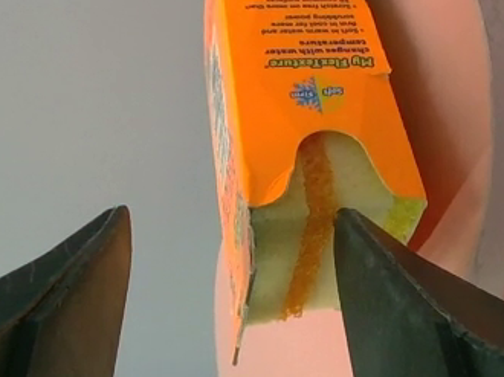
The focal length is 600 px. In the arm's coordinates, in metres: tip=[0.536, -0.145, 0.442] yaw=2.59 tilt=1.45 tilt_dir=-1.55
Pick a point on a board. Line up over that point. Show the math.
Board: at (484, 81)
Where the gripper would land: (458, 222)
Error right in the image ≈ 0.014 m
Error up in the image ≈ 0.036 m
Image right, in the arm's axes = (cos(yaw), sin(yaw)) = (cos(2.59), sin(2.59)) = (-0.852, 0.524)
Image up, in the arm's axes = (-sin(yaw), cos(yaw)) = (-0.524, -0.852)
Move = error right × image right + error up × image up = 0.014 × (-0.852, 0.524) + 0.036 × (-0.524, -0.852) = (-0.031, -0.023) m
Goal = tip + move = (0.536, -0.145) + (-0.031, -0.023) = (0.505, -0.168) m
Length of the move = √((-0.031)² + (-0.023)²) = 0.039 m
Already lined up (within 0.02 m)? 0.039 ≥ 0.02, so no
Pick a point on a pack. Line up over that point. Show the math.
Pack: at (301, 81)
Where the gripper would land: (458, 222)
Error right in the image ≈ -0.008 m
Error up in the image ≈ 0.038 m
Image right, in the arm's axes = (cos(yaw), sin(yaw)) = (cos(2.59), sin(2.59)) = (-0.852, 0.524)
Image up, in the arm's axes = (-sin(yaw), cos(yaw)) = (-0.524, -0.852)
Move = error right × image right + error up × image up = -0.008 × (-0.852, 0.524) + 0.038 × (-0.524, -0.852) = (-0.013, -0.037) m
Goal = tip + move = (0.536, -0.145) + (-0.013, -0.037) = (0.523, -0.182) m
Length of the move = √((-0.013)² + (-0.037)²) = 0.039 m
Already lined up (within 0.02 m)? 0.039 ≥ 0.02, so no
